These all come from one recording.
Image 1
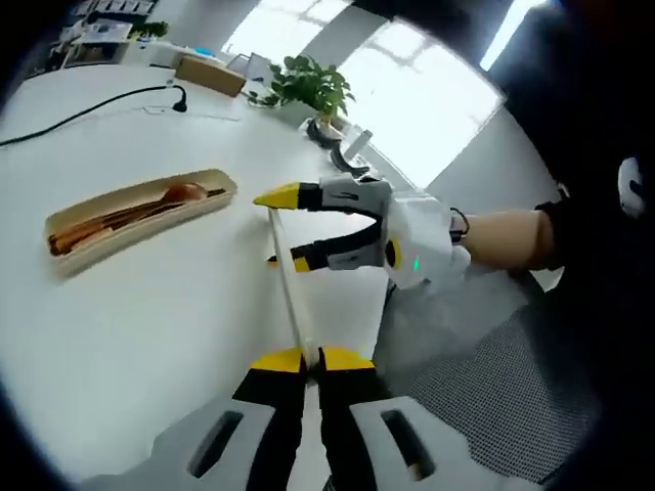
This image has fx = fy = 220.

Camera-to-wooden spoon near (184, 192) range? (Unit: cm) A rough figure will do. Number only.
20

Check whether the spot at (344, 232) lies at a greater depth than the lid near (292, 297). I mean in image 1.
yes

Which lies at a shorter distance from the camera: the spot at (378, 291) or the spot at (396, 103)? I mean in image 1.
spot at (378, 291)

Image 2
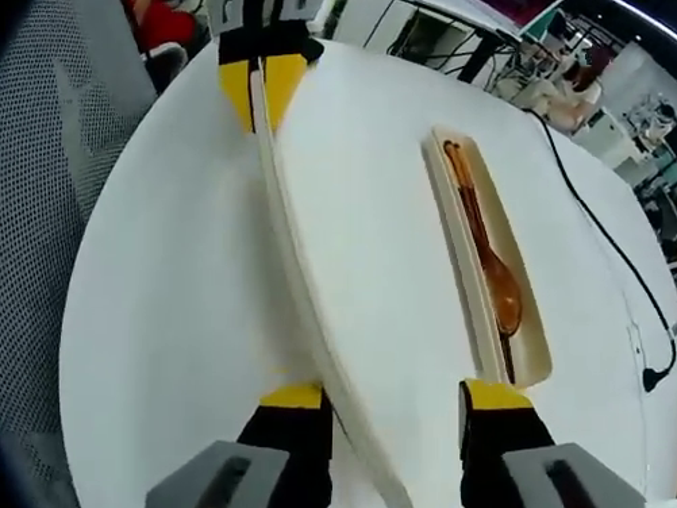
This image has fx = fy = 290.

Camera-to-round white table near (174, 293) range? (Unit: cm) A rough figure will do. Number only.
14

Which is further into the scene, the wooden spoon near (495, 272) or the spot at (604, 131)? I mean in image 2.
spot at (604, 131)

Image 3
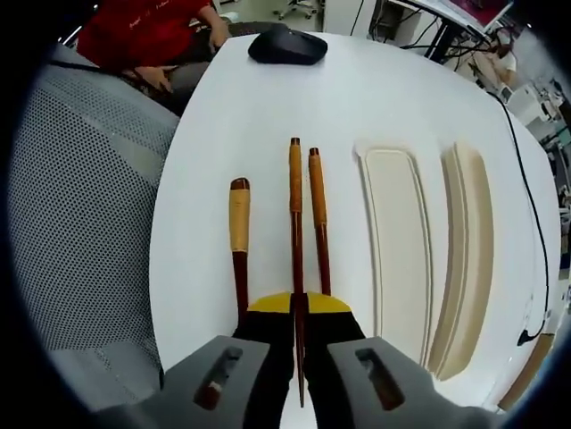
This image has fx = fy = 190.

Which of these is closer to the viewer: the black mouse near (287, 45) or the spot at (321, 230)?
spot at (321, 230)

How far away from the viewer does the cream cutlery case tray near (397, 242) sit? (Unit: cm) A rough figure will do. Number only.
13

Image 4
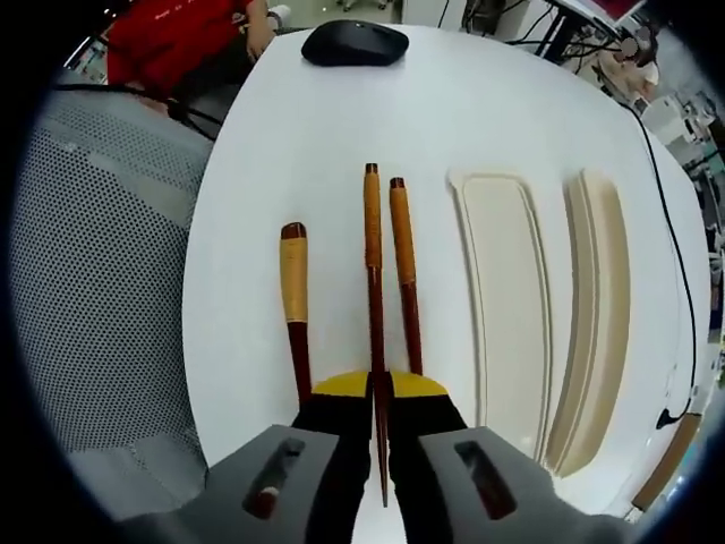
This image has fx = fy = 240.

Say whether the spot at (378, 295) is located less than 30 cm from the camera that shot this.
yes

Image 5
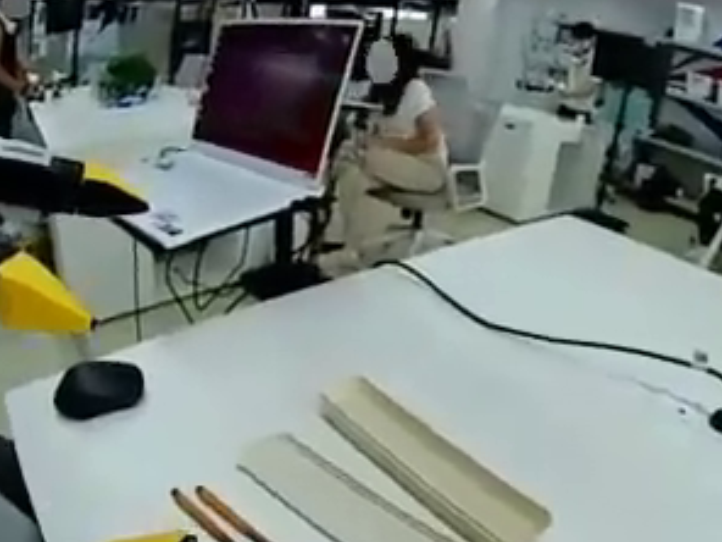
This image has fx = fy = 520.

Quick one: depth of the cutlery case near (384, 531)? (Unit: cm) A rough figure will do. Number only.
34

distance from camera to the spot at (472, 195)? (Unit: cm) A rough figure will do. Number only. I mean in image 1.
187

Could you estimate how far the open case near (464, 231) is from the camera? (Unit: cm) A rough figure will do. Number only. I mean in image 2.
19

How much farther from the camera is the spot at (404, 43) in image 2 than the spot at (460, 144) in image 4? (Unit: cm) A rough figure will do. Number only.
173

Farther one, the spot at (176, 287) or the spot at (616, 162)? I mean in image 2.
spot at (616, 162)

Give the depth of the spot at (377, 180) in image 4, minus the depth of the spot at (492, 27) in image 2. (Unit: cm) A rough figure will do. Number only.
-18

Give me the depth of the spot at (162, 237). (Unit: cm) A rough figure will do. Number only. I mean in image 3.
13

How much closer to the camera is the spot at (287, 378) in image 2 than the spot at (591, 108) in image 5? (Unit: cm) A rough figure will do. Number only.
363

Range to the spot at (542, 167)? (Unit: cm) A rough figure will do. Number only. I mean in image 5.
348

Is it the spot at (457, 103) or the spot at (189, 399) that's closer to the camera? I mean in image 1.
spot at (189, 399)

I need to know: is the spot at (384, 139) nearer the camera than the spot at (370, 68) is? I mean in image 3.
yes

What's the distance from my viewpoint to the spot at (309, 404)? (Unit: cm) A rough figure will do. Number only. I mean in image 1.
16

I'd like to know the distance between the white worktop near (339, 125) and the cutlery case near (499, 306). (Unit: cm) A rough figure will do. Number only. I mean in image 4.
15

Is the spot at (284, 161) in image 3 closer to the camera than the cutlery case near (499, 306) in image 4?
no

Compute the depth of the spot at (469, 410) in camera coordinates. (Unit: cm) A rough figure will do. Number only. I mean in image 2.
8

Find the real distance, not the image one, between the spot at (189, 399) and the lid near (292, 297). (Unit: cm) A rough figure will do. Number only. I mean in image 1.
11

